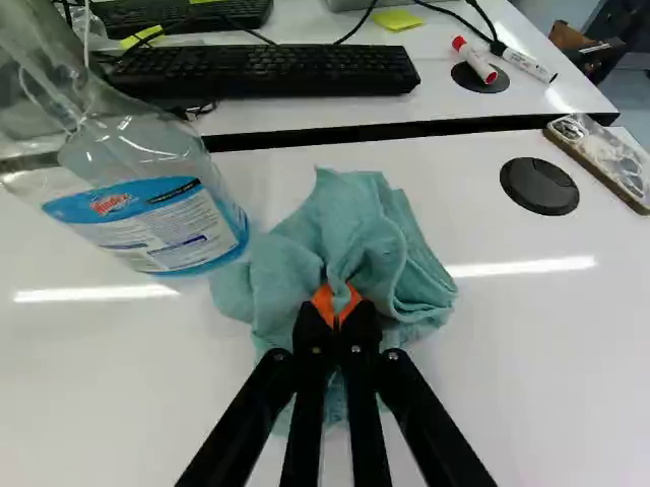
Prompt: For this image, determine the depth of the spot at (x=207, y=373). [cm] Answer in JSON.
Response: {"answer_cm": 19.8}

Prompt: Estimate the true distance between the spot at (x=447, y=464) and the spot at (x=490, y=105). [cm] Answer in JSON.
Response: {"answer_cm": 43.4}

Prompt: Which sits further from the lens, the spot at (x=229, y=166) or the spot at (x=447, y=464)? Answer in JSON.
Response: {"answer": "spot at (x=229, y=166)"}

Prompt: Of the two, the spot at (x=448, y=155) and the spot at (x=573, y=306), which is closest to the camera? Answer in JSON.
Response: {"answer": "spot at (x=573, y=306)"}

Prompt: From where the camera sits, does the spot at (x=490, y=105) lie nearer than the spot at (x=297, y=166)? Answer in JSON.
Response: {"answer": false}

Prompt: The spot at (x=448, y=155) is how far from the spot at (x=229, y=166) (cm)? Answer in JSON.
Response: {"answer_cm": 27.7}

Prompt: In the actual world, the spot at (x=207, y=373) is how far from the spot at (x=573, y=306) (cm)? Answer in JSON.
Response: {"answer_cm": 33.1}

